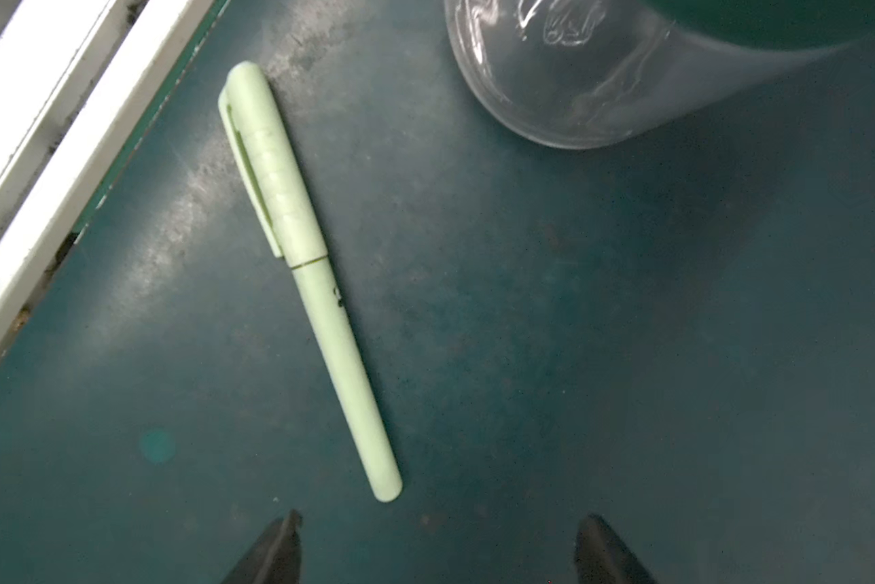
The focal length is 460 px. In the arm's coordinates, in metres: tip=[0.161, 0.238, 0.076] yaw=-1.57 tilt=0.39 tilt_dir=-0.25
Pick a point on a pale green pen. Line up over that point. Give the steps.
Pale green pen: at (248, 111)
Where the gripper would land: (413, 413)
Gap right in the picture ≈ -0.050 m
Gap up in the picture ≈ 0.095 m
Picture right, in the arm's axes = (cos(yaw), sin(yaw)) = (cos(-1.57), sin(-1.57)) = (0.001, -1.000)
Picture up, in the arm's axes = (-sin(yaw), cos(yaw)) = (1.000, 0.001)
Move = gap right × picture right + gap up × picture up = -0.050 × (0.001, -1.000) + 0.095 × (1.000, 0.001) = (0.095, 0.050) m
Goal = tip + move = (0.161, 0.238) + (0.095, 0.050) = (0.256, 0.288) m
Distance to move = √(0.095² + 0.050²) = 0.107 m
Lined up before moving (within 0.02 m)? 0.107 ≥ 0.02, so no
